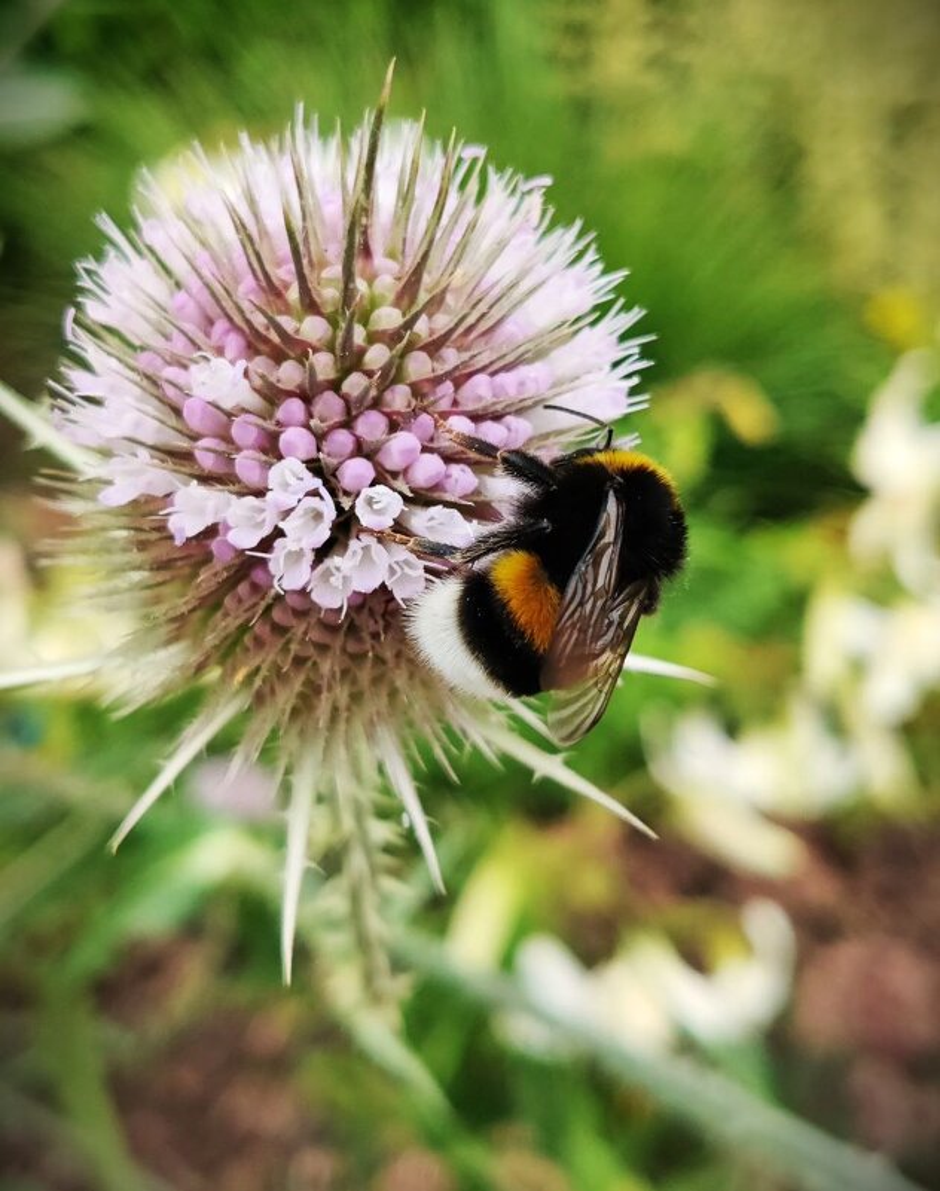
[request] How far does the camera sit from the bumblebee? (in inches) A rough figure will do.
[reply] From the viewpoint of this photo, the bumblebee is 3 inches away.
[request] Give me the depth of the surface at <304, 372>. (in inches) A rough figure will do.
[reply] The distance from the camera to the surface at <304, 372> comes out to 4 inches.
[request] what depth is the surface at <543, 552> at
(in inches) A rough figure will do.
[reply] The camera sees the surface at <543, 552> at a depth of 3 inches.
